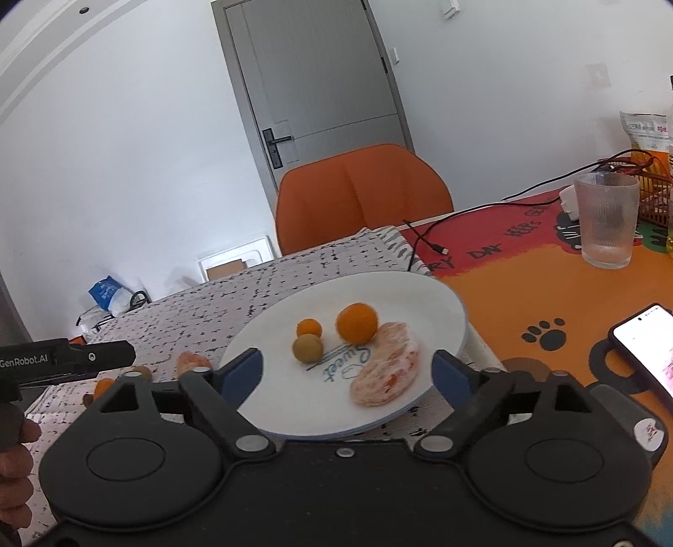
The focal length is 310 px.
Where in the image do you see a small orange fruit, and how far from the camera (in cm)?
[309, 327], 29.9 cm

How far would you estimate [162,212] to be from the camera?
5.394 feet

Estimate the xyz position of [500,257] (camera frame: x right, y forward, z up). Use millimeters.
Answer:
(201, 372, 27)

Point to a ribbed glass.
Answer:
(605, 219)

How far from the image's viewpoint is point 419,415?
193 millimetres

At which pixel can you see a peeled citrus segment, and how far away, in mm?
(387, 370), 210 mm

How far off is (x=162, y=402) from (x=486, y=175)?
1.204 metres

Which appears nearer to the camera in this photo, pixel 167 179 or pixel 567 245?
pixel 567 245

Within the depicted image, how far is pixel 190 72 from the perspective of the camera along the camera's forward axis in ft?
4.446

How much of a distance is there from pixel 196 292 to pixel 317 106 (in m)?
1.394

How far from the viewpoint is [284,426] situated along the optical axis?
179mm

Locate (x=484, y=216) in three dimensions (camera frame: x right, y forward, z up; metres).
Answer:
(0.253, 0.529, 0.113)

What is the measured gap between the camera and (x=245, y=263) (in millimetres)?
1801

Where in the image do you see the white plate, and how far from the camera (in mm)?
[273,395], 238 mm

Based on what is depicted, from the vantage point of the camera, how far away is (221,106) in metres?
1.472

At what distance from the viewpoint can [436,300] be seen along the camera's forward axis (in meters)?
0.256

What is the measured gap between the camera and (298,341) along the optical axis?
270mm

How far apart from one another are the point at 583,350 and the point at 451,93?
1177 millimetres

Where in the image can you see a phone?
[647, 345]

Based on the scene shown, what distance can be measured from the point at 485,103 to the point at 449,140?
1.228 feet

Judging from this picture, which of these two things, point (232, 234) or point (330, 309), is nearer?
point (330, 309)

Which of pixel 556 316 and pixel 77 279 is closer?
pixel 556 316
